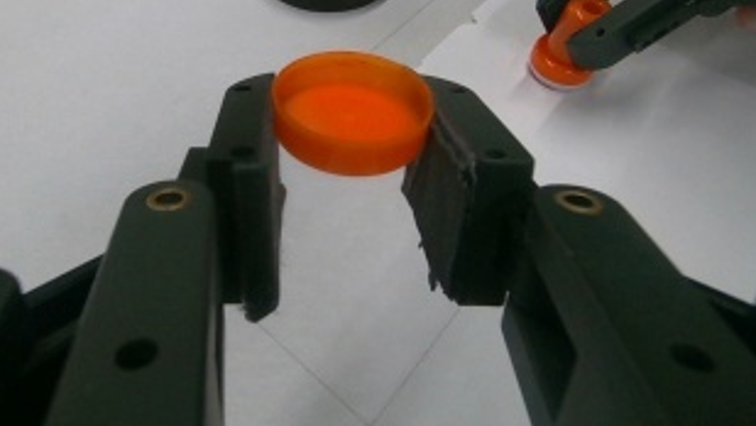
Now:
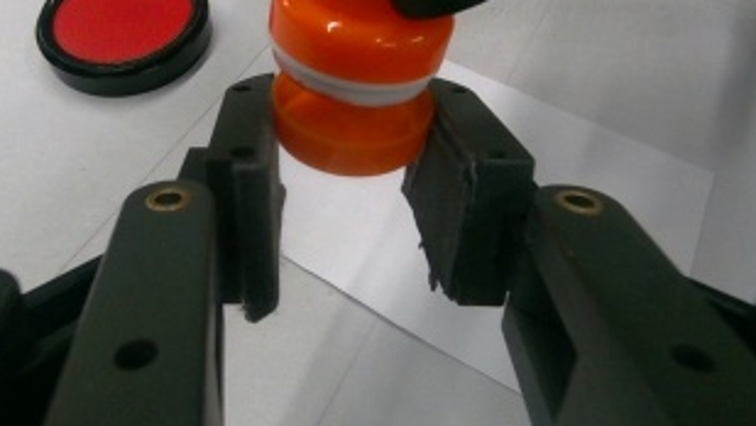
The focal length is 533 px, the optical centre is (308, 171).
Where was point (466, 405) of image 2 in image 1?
hidden
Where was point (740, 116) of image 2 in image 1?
out of view
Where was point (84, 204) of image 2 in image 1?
hidden
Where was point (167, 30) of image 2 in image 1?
out of view
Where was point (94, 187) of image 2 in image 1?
hidden
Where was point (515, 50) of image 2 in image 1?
hidden
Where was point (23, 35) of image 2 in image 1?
out of view
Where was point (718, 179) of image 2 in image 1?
out of view
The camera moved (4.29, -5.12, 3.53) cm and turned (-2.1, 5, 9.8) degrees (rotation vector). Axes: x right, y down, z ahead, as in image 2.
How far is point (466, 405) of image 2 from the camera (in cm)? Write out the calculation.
Match in image 1: hidden, so can't triangulate
Estimated depth ≈ 14.5 cm
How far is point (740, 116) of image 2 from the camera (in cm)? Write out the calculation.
Match in image 1: out of view, so can't triangulate
Estimated depth ≈ 19.8 cm
